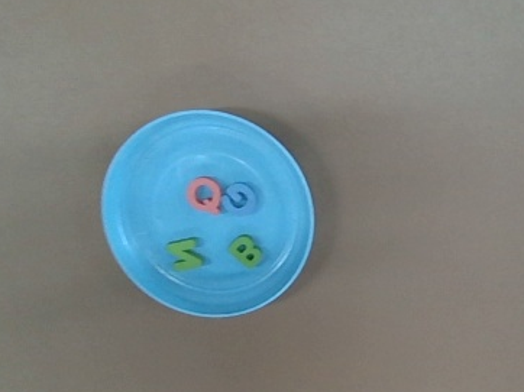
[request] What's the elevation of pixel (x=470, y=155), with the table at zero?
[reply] Roughly 0 millimeters.
